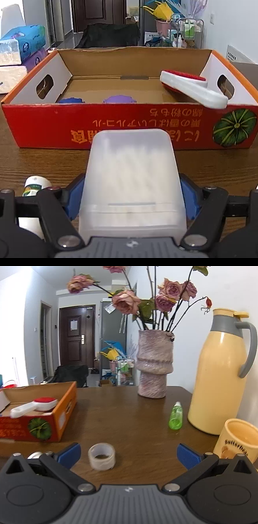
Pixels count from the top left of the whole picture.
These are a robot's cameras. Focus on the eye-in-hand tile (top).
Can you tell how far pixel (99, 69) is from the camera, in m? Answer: Roughly 0.437 m
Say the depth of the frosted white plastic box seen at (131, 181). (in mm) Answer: Roughly 108 mm
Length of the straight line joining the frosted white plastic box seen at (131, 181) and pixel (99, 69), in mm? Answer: Roughly 367 mm
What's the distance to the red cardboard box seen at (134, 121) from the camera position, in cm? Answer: Roughly 23.9 cm
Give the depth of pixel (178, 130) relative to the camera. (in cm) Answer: Roughly 24.7 cm
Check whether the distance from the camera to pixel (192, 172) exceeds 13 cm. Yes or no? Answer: Yes
